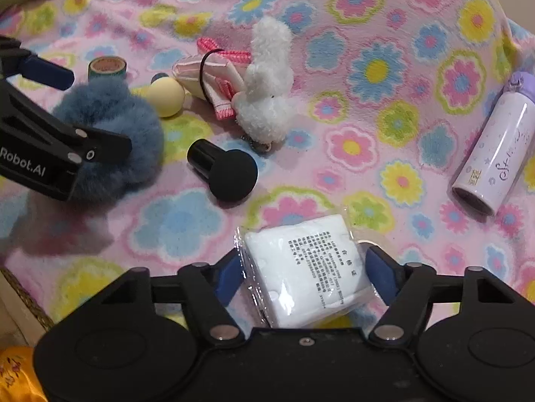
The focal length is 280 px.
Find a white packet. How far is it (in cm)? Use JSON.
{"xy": [313, 278], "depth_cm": 11.7}
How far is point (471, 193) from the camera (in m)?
0.27
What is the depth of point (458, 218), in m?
0.27
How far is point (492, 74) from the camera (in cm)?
28.1
